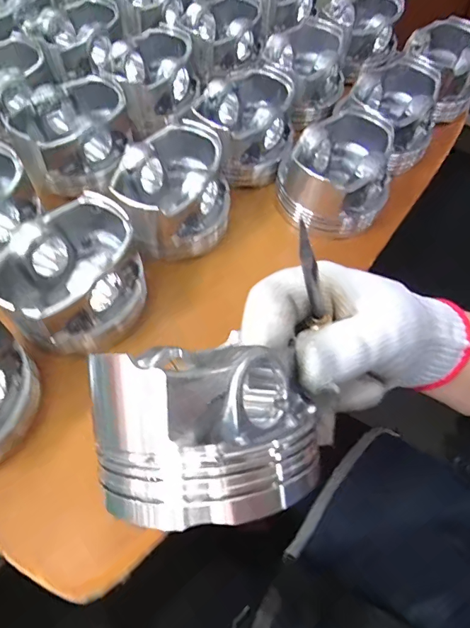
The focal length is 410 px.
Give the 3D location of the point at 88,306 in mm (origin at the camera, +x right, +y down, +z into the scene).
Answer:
(-79, -4, 221)

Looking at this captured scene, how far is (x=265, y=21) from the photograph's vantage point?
379 millimetres

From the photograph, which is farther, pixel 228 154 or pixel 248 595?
pixel 248 595

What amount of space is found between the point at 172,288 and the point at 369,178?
0.145 metres

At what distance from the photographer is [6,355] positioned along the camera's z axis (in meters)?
0.216

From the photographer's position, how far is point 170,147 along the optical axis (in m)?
0.293

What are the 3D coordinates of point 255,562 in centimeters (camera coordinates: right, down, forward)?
(2.4, 28.7, 47.8)

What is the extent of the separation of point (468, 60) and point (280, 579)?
21.13 inches

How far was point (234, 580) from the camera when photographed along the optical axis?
0.460m

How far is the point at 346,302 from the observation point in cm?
18.8

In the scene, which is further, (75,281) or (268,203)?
(268,203)

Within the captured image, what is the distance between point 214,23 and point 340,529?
0.531 metres

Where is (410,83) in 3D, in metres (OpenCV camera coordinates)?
(0.143, -0.188, 0.338)

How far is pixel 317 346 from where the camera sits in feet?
0.522

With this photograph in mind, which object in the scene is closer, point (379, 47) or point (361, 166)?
point (361, 166)

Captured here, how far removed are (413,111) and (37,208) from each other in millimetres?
273

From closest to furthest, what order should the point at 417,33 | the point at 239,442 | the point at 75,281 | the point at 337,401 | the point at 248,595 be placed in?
the point at 239,442, the point at 337,401, the point at 75,281, the point at 417,33, the point at 248,595

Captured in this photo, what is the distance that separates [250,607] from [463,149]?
0.622m

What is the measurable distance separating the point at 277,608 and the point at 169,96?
0.489 metres

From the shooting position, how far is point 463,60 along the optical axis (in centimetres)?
33.3

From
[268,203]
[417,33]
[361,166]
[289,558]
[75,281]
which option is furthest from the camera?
[289,558]

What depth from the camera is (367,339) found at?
0.571 feet

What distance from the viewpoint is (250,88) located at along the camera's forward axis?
32.3cm
